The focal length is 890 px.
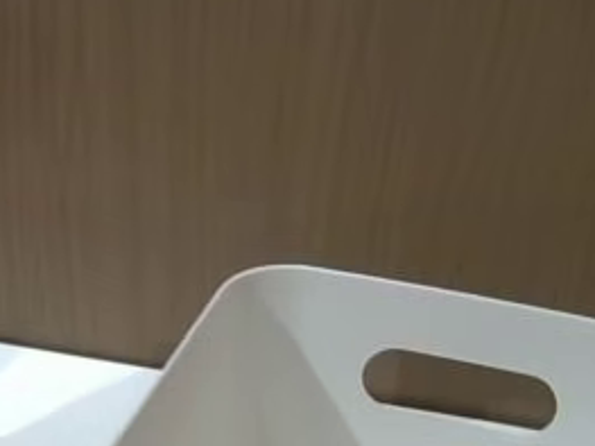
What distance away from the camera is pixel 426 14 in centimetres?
39.0

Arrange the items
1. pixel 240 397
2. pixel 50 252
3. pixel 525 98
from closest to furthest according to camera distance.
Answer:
pixel 240 397, pixel 525 98, pixel 50 252

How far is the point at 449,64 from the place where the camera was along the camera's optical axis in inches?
15.64

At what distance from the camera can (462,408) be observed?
1.535ft

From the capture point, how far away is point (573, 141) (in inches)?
15.81

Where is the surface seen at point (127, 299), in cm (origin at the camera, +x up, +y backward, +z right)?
(-4.2, -47.7, -9.2)

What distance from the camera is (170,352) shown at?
48.7cm

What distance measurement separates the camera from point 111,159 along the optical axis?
443mm

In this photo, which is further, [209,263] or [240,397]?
[209,263]

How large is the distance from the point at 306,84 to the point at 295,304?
107 mm

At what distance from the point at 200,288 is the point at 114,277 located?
0.156 ft

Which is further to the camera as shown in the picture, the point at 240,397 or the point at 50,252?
the point at 50,252

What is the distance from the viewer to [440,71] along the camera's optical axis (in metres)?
0.399

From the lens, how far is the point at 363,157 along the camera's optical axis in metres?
0.421

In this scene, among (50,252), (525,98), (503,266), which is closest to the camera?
(525,98)

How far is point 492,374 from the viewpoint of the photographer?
0.456 m

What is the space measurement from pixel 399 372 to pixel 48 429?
0.183m

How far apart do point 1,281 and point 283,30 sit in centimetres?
21.4

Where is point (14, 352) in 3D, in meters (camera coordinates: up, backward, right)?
(-0.074, -0.496, -0.161)

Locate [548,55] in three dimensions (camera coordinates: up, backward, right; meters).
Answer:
(0.070, -0.388, 0.106)

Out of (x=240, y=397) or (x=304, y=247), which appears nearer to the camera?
(x=240, y=397)

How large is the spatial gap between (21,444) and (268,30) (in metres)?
0.230

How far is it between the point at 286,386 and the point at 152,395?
109 mm
